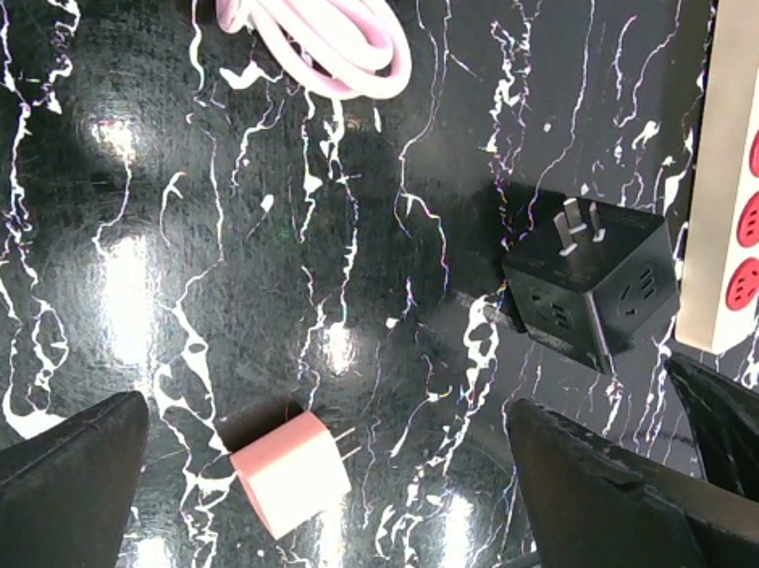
In the camera's view, which way would the small pink-and-white block at (293, 475) need to slide to line up with the black socket cube at (590, 276): left or right?
Right.

Which way should the black socket cube at (590, 276) be pushed to move it toward the middle of the photo, right or left?
Left.

